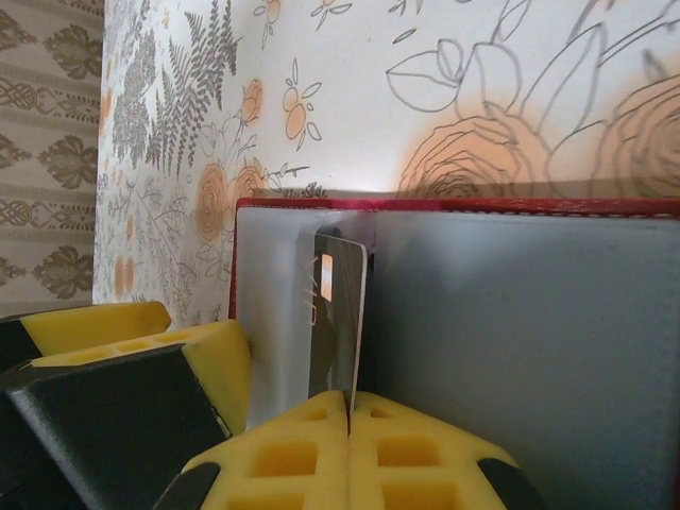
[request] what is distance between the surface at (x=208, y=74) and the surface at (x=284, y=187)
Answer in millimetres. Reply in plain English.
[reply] Straight-line distance, the surface at (x=208, y=74) to the surface at (x=284, y=187): 105 millimetres.
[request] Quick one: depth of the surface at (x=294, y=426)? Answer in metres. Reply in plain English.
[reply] In camera coordinates, the surface at (x=294, y=426) has a depth of 0.074 metres.
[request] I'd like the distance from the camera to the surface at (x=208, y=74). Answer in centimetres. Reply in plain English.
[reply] Seen from the camera, the surface at (x=208, y=74) lies at a depth of 21.5 centimetres.
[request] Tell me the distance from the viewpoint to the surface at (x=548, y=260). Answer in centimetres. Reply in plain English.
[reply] From where the picture was taken, the surface at (x=548, y=260) is about 7.3 centimetres away.
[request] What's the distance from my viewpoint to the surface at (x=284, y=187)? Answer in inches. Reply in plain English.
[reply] Relative to the camera, the surface at (x=284, y=187) sits at a depth of 6.0 inches.
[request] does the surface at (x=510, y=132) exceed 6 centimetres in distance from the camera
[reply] Yes.
